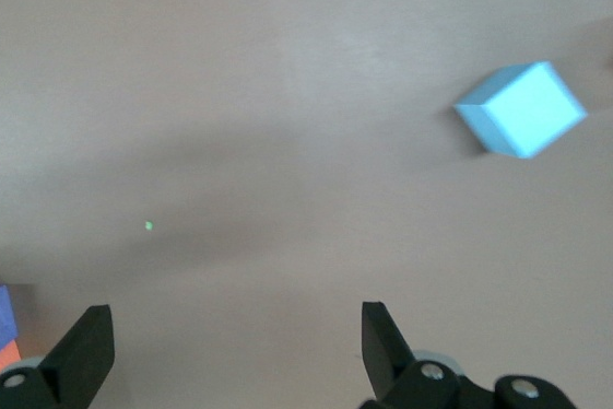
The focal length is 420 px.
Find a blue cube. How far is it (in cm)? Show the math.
Location: (521, 108)
Edge pixels: (493, 73), (547, 144)
Span in the image = √((547 − 493)² + (144 − 73)²) = 89 px
True span ≈ 8.2 cm
Depth = focal length × true span ÷ span in the image = 420 × 8.2 ÷ 89 = 38.7 cm
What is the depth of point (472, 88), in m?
0.410
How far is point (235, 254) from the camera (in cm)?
43.7
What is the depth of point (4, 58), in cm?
41.5
